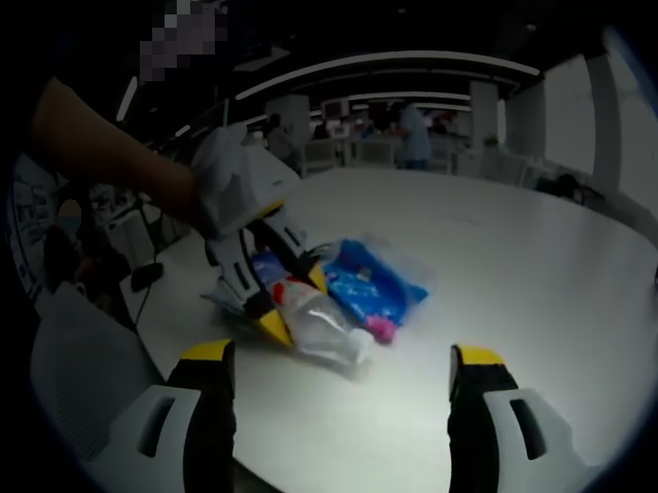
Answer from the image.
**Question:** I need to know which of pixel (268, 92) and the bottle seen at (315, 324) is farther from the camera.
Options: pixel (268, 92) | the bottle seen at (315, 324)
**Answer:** pixel (268, 92)

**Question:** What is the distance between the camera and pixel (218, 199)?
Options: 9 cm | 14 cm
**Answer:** 14 cm

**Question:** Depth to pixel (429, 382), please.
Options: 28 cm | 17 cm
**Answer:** 17 cm

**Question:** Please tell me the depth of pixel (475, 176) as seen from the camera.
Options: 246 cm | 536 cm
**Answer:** 246 cm

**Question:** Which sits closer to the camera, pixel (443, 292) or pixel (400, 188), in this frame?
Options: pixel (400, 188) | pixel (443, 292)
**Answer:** pixel (443, 292)

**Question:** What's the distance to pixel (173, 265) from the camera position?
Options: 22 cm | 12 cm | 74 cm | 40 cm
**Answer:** 40 cm

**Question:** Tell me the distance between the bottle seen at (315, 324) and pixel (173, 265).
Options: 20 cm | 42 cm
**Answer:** 42 cm

